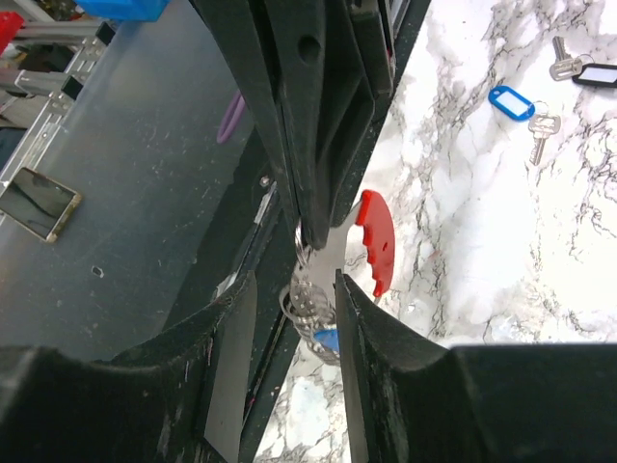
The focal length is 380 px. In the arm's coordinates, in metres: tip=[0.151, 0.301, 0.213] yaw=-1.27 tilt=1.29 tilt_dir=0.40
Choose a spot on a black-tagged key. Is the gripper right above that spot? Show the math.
Black-tagged key: at (596, 74)
Spot straight below the gripper: (327, 306)
Gap right in the picture ≈ 0.212 m
Gap up in the picture ≈ 0.219 m
Picture right, in the arm's axes = (cos(yaw), sin(yaw)) = (cos(-1.27), sin(-1.27)) = (0.296, -0.955)
Picture up, in the arm's axes = (-sin(yaw), cos(yaw)) = (0.955, 0.296)
Move = gap right * picture right + gap up * picture up = 0.212 * (0.296, -0.955) + 0.219 * (0.955, 0.296) = (0.272, -0.138) m
Target = tip + move = (0.151, 0.301) + (0.272, -0.138) = (0.423, 0.163) m
Length of the move = sqrt(0.272^2 + (-0.138)^2) = 0.305 m
Lined up (within 0.02 m)? 0.305 >= 0.02, so no
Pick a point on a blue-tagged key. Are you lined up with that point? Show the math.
Blue-tagged key: at (504, 98)
Spot straight below the gripper: (327, 306)
Gap right in the picture ≈ 0.138 m
Gap up in the picture ≈ 0.220 m
Picture right, in the arm's axes = (cos(yaw), sin(yaw)) = (cos(-1.27), sin(-1.27)) = (0.296, -0.955)
Picture up, in the arm's axes = (-sin(yaw), cos(yaw)) = (0.955, 0.296)
Move = gap right * picture right + gap up * picture up = 0.138 * (0.296, -0.955) + 0.220 * (0.955, 0.296) = (0.251, -0.067) m
Target = tip + move = (0.151, 0.301) + (0.251, -0.067) = (0.402, 0.234) m
Length of the move = sqrt(0.251^2 + (-0.067)^2) = 0.260 m
Lined up (within 0.02 m)? 0.260 >= 0.02, so no
